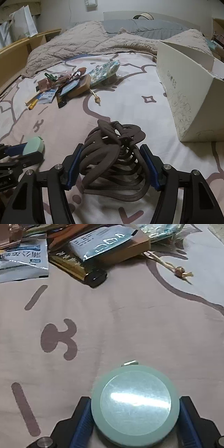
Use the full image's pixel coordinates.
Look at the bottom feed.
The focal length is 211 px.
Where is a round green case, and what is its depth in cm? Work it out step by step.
Location: (134, 411)
Edges: (96, 425), (174, 387)
Apparent span = √((174 − 96)² + (425 − 387)²) = 87 px
Actual span ≈ 4.8 cm
Distance from the camera = focal length × actual span / apparent span = 211 × 4.8 / 87 = 11.6 cm
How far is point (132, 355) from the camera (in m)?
0.15
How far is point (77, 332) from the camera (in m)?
0.15
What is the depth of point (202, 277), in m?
0.24
